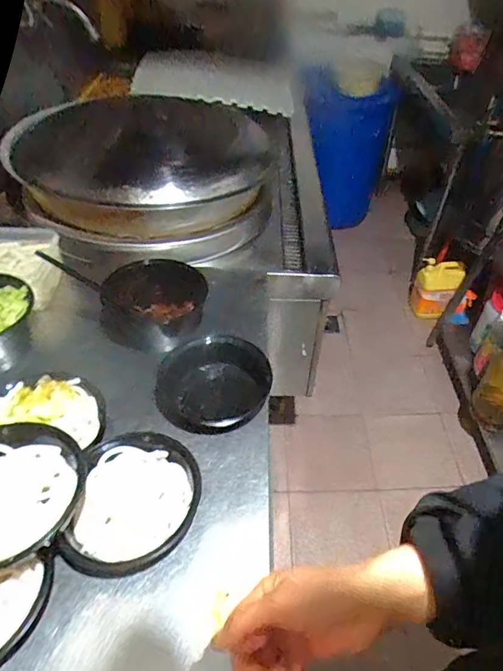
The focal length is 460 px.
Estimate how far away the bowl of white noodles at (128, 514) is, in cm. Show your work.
Edges: (158, 433), (107, 578)
Actual size ≈ 19.6 cm
Size in pixels = √((158 − 107)² + (578 − 433)²) = 154 px
Distance from the camera = focal length × actual size / size in pixels = 460 × 19.6 / 154 = 58.5 cm
